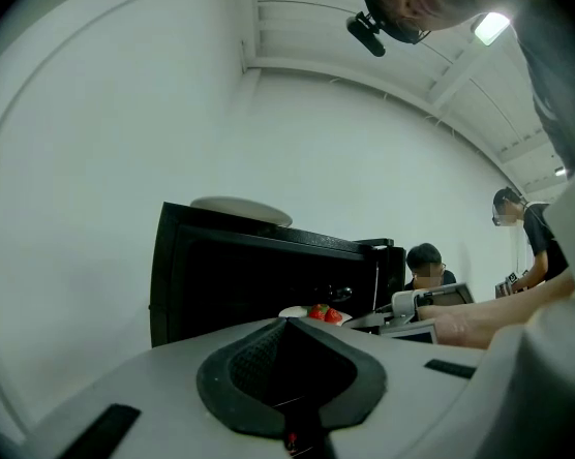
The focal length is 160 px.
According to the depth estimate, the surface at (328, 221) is 1023 mm from the camera.
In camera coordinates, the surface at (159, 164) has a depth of 510 mm.
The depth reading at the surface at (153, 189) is 498 mm.
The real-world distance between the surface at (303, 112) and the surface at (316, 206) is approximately 822 mm.
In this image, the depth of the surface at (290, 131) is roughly 1096 mm.
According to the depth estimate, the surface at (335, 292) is 305 mm from the camera.
